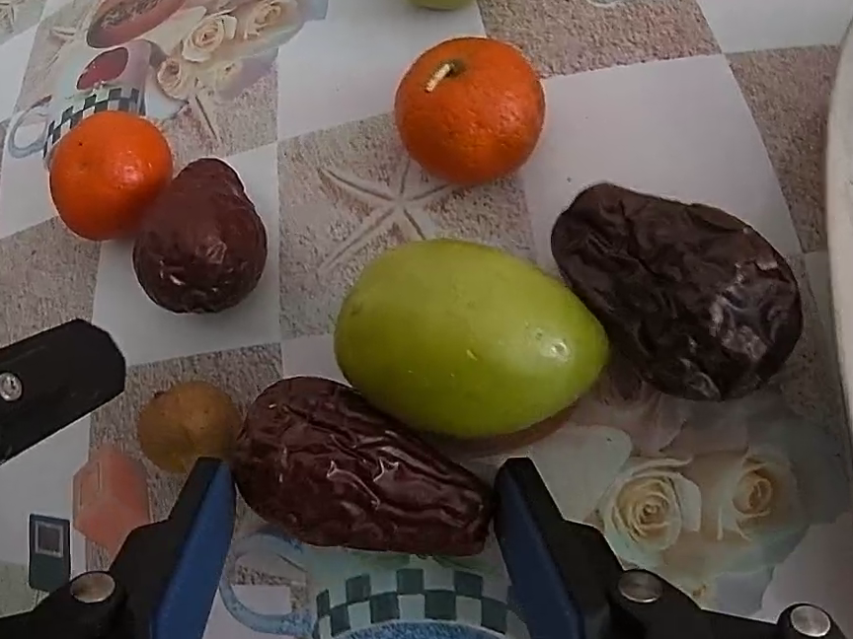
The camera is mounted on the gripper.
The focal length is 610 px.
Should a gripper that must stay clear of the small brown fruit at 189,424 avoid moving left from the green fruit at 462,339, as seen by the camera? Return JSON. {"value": "yes"}
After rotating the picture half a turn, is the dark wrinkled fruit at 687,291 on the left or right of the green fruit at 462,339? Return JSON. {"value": "left"}
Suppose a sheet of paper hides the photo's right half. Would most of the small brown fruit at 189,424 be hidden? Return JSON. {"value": "no"}
